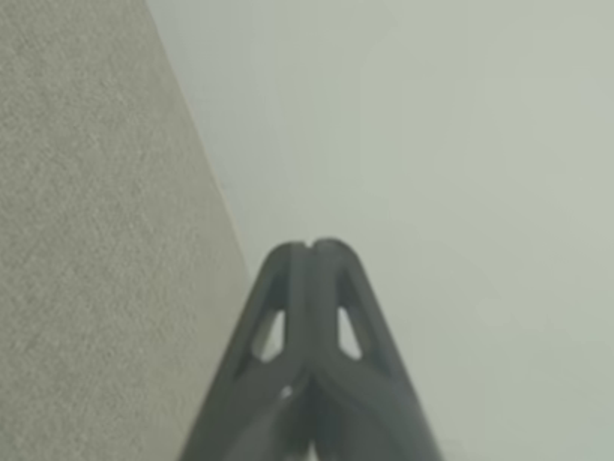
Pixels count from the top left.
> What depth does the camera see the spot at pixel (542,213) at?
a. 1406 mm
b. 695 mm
b
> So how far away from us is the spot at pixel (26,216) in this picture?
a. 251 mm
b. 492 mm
a
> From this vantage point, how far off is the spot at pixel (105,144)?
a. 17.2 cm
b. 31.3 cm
b
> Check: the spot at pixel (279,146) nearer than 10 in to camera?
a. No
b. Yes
a
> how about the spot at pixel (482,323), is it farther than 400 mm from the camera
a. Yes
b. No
a
